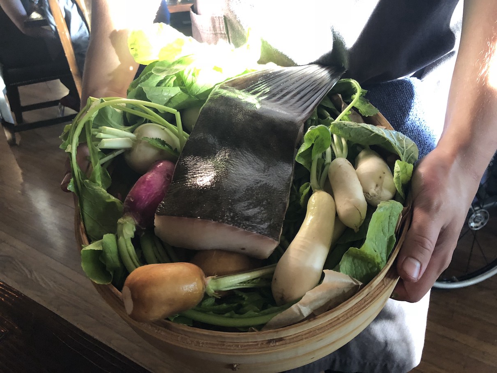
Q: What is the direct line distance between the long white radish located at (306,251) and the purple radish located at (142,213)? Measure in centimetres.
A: 16.8 centimetres
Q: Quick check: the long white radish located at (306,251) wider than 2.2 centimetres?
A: yes
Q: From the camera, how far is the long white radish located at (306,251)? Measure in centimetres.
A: 42.2 centimetres
